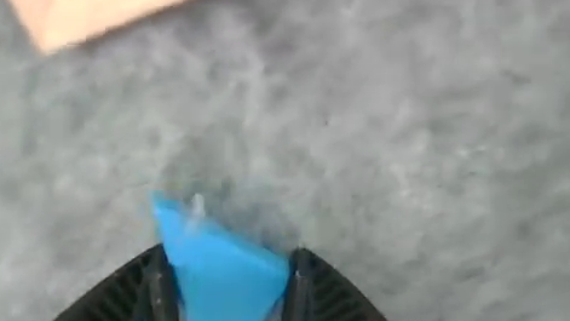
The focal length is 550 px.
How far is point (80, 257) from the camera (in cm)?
12.1
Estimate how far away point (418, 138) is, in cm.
10.5
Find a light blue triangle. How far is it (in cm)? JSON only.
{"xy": [219, 296], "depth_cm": 11.3}
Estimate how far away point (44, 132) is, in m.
0.11
